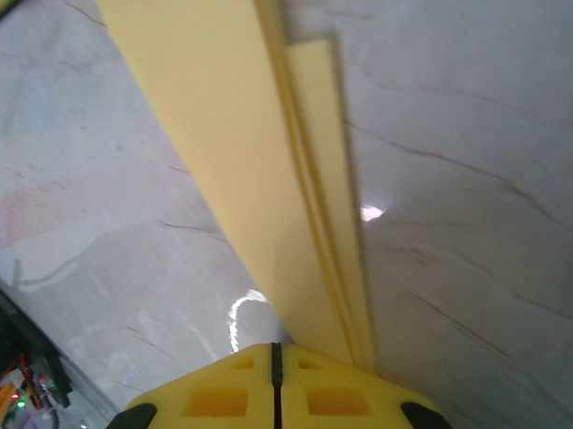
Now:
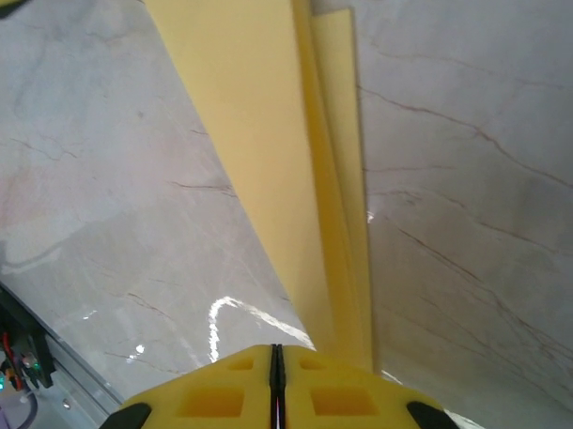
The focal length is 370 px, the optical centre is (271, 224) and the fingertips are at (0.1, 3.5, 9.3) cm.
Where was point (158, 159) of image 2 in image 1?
[141, 196]
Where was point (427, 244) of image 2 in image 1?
[447, 313]
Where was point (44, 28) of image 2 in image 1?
[17, 56]
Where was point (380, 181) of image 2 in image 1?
[383, 236]
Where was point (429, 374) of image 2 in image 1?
out of view
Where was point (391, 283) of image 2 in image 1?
[403, 350]
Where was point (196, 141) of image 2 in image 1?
[177, 179]
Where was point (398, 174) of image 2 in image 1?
[406, 229]
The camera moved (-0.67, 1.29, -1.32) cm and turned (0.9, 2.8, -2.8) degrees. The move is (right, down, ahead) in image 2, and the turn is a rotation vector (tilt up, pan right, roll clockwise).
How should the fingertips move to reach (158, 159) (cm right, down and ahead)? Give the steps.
In image 1: (141, 196)
Lens distortion: small
Corrected for the turn = (141, 196) rotated by (-0.9, -2.8, 2.8) degrees = (122, 195)
Shift in x = 122 - 158 = -36 px
Pixels from centre = 122 - 271 = -149 px
Depth = (focal length * move right - pixels from centre * move ahead) / shift = (370 * (-0.67) - (-149) * (-1.32)) / (-36) = (-247.9 - 196.68) / (-36) = -444.58 / (-36) = 12.3 cm
Right of the camera = (x - centre x) * depth / focal length = (158 - 271) * 12.3 / 370 = -3.8 cm
Down from the camera = (y - centre y) * depth / focal length = (159 - 224) * 12.3 / 370 = -2.2 cm
Offset = (right, down, depth) - fingertips = (-3.8, -2.2, 12.3) - (0.1, 3.5, 9.3) = (-3.9, -5.7, 3.0) cm
Between the fingers? no
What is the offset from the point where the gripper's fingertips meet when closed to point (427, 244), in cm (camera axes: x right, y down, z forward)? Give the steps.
In image 1: (447, 313)
Lens distortion: small
Corrected for the turn = (447, 313) rotated by (-0.9, -2.8, 2.8) degrees = (421, 325)
Shift in y = 325 - 244 = 81 px
Pixels from centre = 325 - 224 = 101 px
Depth = (focal length * move down - pixels from centre * move ahead) / shift = (370 * 1.29 - 101 * (-1.32)) / 81 = (477.3 - (-133.32)) / 81 = 610.62 / 81 = 7.5 cm
Right of the camera = (x - centre x) * depth / focal length = (427 - 271) * 7.5 / 370 = 3.2 cm
Down from the camera = (y - centre y) * depth / focal length = (244 - 224) * 7.5 / 370 = 0.4 cm
Offset = (right, down, depth) - fingertips = (3.2, 0.4, 7.5) - (0.1, 3.5, 9.3) = (3.1, -3.1, -1.8) cm
Between the fingers? no
